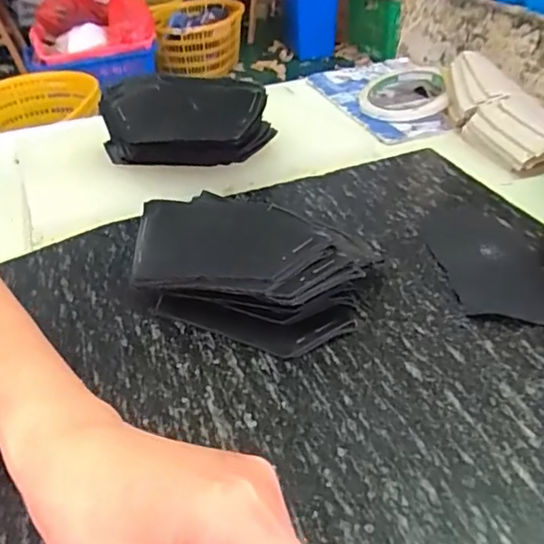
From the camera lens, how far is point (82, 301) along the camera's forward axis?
1.203 feet

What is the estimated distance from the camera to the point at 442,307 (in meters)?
0.348

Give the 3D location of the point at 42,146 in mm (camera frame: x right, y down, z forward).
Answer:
(-232, -127, 572)

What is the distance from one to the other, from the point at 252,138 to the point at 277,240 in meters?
0.183

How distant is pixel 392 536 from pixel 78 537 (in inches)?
4.99

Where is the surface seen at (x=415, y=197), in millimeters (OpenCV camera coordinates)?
(113, -59, 456)

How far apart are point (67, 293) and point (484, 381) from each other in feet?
0.852

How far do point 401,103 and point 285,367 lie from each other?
1.470 ft

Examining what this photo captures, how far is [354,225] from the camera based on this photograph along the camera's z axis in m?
0.425

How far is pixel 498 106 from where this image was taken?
541 millimetres

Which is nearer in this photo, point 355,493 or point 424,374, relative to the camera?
point 355,493

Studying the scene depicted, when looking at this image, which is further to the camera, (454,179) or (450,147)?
(450,147)

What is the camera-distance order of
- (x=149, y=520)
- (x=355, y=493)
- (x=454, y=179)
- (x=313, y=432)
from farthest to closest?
(x=454, y=179)
(x=313, y=432)
(x=355, y=493)
(x=149, y=520)

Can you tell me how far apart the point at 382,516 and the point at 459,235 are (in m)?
0.223

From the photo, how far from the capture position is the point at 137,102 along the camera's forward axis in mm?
475

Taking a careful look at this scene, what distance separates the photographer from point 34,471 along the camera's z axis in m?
0.196

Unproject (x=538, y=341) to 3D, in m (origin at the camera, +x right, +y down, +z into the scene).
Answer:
(0.147, 0.038, 0.321)

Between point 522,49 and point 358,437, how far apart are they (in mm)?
475

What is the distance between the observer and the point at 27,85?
2278 millimetres

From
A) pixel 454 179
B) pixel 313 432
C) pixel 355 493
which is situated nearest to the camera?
pixel 355 493

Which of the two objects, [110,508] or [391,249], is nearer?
[110,508]

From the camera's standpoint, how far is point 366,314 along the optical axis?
1.131ft

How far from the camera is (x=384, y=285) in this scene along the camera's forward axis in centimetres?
36.7
